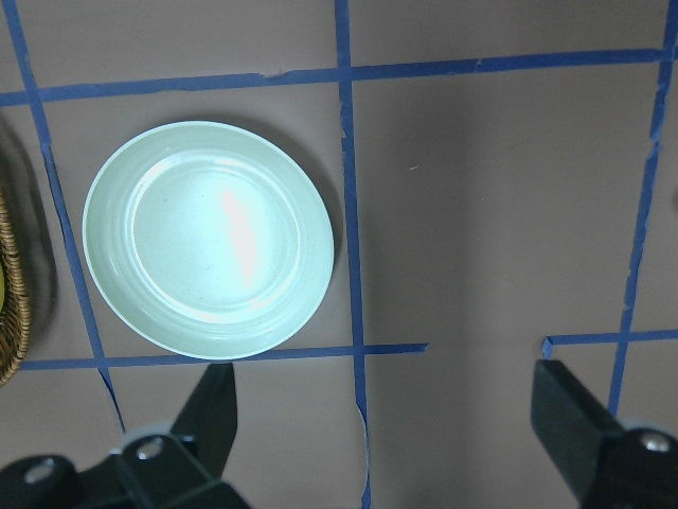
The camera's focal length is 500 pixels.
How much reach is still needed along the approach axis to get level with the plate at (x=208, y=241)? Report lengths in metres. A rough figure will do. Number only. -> 0.25
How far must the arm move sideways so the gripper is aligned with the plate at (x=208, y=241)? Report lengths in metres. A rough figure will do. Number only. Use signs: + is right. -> -0.13
